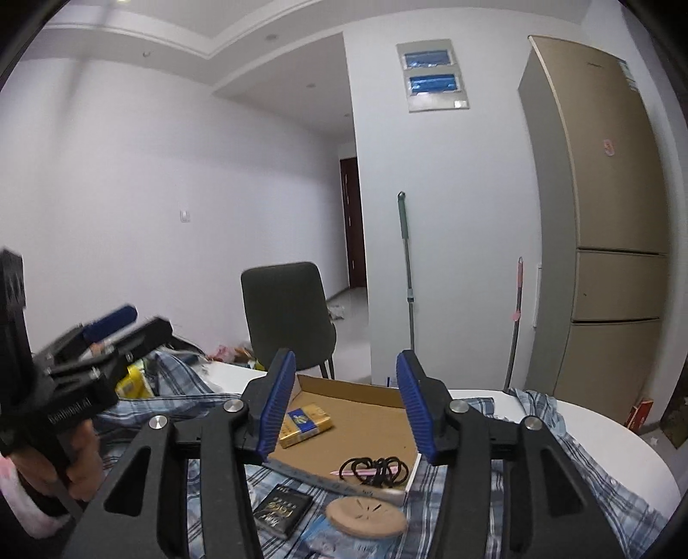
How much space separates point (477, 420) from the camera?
73 millimetres

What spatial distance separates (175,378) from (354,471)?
12.68 inches

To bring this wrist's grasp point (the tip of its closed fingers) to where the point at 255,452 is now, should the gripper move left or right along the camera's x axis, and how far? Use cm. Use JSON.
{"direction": "left", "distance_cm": 2.8}

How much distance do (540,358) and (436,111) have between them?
134.7cm

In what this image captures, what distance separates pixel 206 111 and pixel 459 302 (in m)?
2.384

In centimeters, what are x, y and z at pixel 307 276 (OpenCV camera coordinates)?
(-14.8, -4.5, 111.2)

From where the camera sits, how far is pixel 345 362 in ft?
7.127

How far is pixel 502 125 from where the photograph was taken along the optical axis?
3.169 feet

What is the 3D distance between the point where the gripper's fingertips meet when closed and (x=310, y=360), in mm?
1185

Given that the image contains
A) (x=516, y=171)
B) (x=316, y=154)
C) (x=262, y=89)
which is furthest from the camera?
(x=316, y=154)

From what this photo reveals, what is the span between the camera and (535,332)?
110.0 cm

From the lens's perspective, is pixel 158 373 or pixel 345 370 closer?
pixel 158 373

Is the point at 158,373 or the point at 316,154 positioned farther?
the point at 316,154

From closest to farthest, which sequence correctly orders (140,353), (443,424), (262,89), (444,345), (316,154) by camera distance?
1. (443,424)
2. (140,353)
3. (444,345)
4. (262,89)
5. (316,154)

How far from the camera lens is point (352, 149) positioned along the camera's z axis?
3881 millimetres

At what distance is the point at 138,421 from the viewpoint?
0.865 ft

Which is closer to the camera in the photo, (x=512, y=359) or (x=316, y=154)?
(x=512, y=359)

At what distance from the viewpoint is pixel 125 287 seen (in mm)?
1242

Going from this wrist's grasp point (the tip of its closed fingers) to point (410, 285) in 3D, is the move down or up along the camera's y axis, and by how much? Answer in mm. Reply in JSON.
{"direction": "up", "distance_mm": 47}

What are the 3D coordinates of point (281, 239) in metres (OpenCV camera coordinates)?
(-0.661, -0.523, 2.796)

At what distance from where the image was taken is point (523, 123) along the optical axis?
2.988 feet

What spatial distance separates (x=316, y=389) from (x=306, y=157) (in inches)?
130.65

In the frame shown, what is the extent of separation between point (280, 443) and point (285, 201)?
2.817 meters

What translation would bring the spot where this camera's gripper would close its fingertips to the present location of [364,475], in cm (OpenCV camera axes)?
(2.5, 19.4, 13.4)

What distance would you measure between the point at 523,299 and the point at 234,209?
2259 millimetres

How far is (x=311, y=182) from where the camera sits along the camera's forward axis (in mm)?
3303

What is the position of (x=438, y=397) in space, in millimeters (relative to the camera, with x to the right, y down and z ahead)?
(36, 42, 89)
